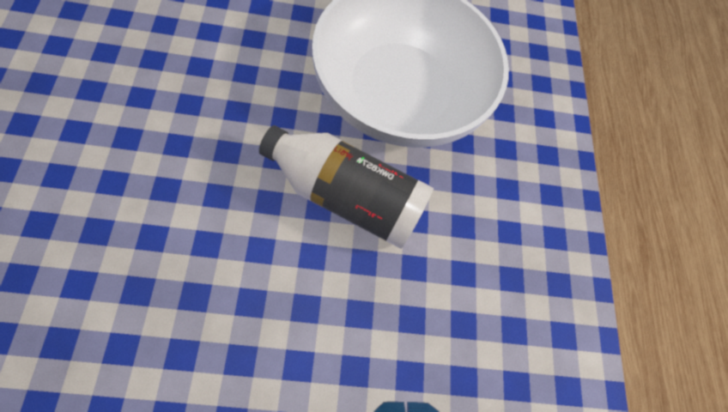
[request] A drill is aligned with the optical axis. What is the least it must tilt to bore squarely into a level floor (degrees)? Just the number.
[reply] 24
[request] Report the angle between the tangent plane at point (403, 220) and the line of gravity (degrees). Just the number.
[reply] 53
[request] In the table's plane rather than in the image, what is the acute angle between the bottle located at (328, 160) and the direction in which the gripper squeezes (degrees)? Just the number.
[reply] 26
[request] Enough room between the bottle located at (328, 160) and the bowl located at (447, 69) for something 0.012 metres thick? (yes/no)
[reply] yes
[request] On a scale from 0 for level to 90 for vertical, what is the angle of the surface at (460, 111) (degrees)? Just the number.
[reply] 32
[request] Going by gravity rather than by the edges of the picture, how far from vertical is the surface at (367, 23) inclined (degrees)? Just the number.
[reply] 52
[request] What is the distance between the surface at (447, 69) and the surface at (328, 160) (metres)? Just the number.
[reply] 0.206
